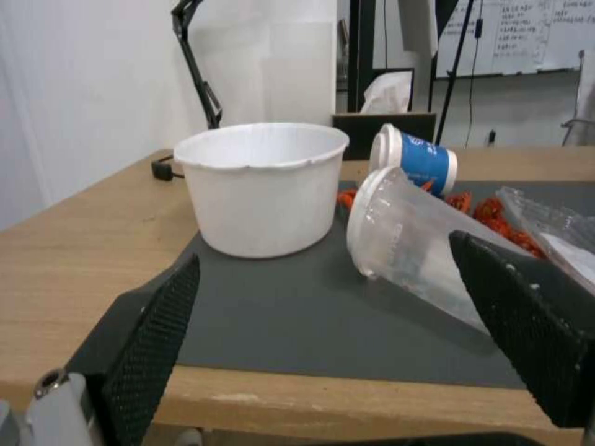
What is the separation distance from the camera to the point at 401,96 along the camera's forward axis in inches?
27.29

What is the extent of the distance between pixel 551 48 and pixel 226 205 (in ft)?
9.39

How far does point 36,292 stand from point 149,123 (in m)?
0.59

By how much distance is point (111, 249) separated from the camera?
0.40 m

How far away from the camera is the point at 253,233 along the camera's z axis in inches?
13.35

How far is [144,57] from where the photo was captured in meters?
0.79

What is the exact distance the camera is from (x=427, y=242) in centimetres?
24.8

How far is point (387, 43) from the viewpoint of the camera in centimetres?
251.6

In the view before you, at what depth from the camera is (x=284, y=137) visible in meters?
0.50

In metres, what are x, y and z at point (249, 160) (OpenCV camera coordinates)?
(-0.079, -0.081, 0.505)

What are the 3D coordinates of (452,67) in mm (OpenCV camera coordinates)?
(1197, -919, 2319)

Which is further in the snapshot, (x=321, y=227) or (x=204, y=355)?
(x=321, y=227)

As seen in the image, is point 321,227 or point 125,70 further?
point 125,70

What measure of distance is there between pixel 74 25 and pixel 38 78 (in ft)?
0.56

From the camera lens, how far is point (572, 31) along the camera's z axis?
2154 millimetres

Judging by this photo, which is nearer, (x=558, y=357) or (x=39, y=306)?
(x=558, y=357)
